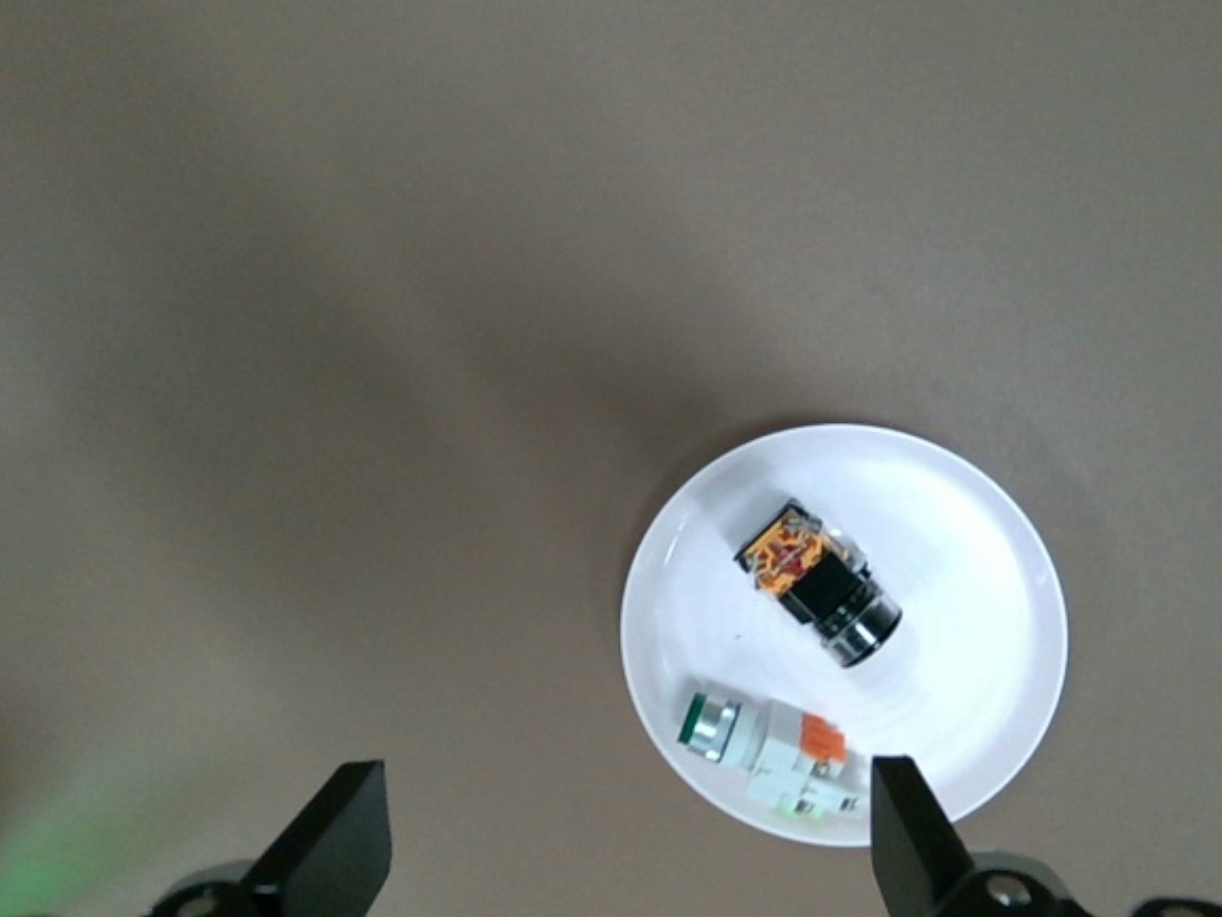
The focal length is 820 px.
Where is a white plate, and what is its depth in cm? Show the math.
Pixel: (958, 693)
Edges: (632, 691), (1054, 573)
Span in the image = sqrt((1054 - 632)^2 + (691 - 573)^2) = 438 px
True span: about 18.6 cm
Depth = focal length * true span / span in the image = 820 * 18.6 / 438 = 34.8 cm
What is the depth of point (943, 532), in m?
0.341
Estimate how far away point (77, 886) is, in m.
0.449
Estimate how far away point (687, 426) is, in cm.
35.9
